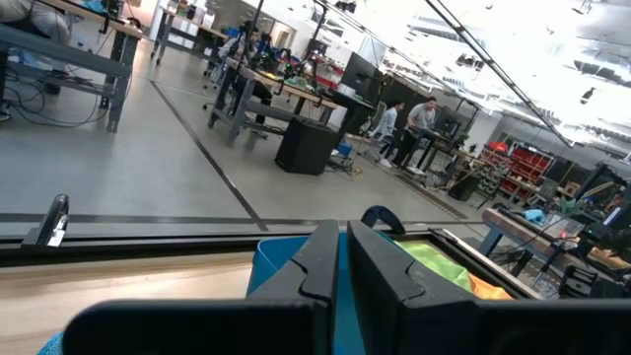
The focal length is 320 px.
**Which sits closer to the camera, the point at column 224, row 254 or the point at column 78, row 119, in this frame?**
From the camera's viewpoint, the closer of the point at column 224, row 254 and the point at column 78, row 119 is the point at column 224, row 254.

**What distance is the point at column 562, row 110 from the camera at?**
From the viewpoint of this photo, the point at column 562, row 110 is 14.6 feet away.

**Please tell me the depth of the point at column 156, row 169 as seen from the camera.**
The camera is separated from the point at column 156, row 169 by 7.8 feet.

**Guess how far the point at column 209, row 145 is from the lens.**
The point at column 209, row 145 lies at roughly 10.6 feet from the camera.

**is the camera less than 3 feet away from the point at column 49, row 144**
Nope.

